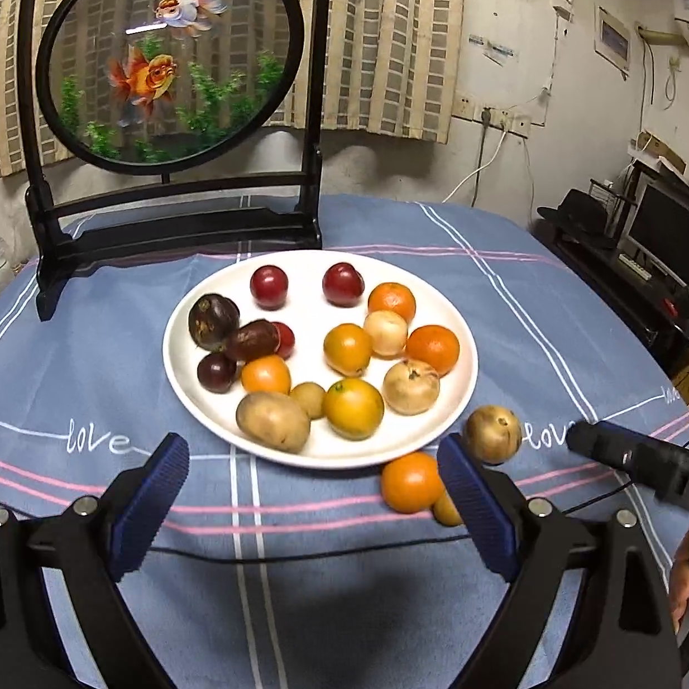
1. Determine whether the pale yellow round fruit @ (387, 328) is wider than 50mm.
(1) No
(2) Yes
(1)
2. Find the depth of the white plate.
(1) 1340mm
(2) 663mm
(3) 163mm
(4) 328mm
(4)
3. distance camera the dark brown wrinkled fruit @ (214, 316)
(1) 104mm
(2) 165mm
(3) 261mm
(4) 413mm
(3)
